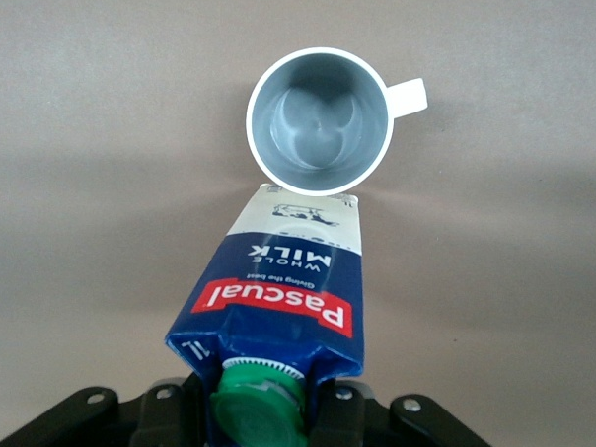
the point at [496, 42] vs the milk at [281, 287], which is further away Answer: the point at [496, 42]
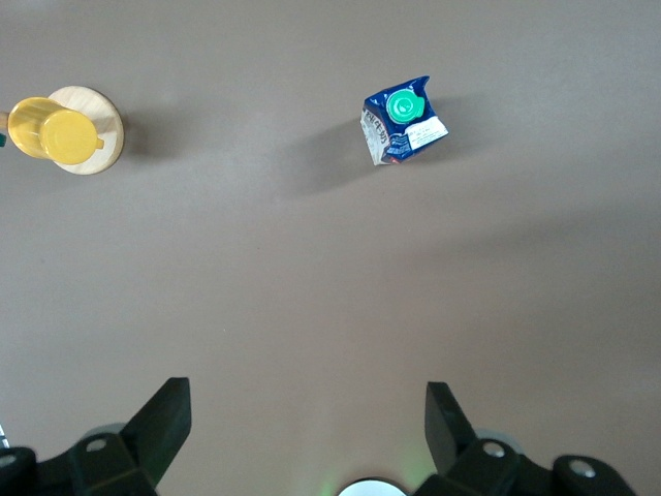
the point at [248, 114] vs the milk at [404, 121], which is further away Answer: the point at [248, 114]
